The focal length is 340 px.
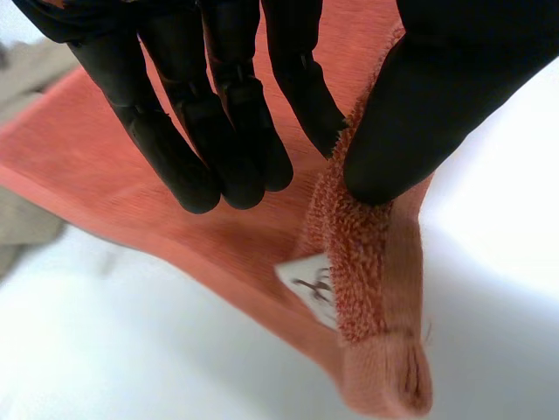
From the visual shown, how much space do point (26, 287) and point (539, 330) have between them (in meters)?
0.322

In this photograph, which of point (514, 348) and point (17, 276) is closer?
point (514, 348)

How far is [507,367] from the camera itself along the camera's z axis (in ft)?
0.585

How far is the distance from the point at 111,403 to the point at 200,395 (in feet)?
0.182

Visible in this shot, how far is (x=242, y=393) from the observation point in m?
0.194

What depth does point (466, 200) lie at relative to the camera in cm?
21.1

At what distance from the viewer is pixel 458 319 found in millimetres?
190

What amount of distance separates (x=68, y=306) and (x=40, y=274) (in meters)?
0.036

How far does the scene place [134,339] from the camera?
215 millimetres

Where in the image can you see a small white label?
(310,283)

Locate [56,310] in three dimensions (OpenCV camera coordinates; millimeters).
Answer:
(-151, 66, 230)

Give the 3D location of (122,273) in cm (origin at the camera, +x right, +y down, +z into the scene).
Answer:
(-10.7, 4.1, 23.1)

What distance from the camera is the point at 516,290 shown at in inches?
7.46

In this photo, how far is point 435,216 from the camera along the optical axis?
0.211 meters

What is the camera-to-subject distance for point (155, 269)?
0.753 feet
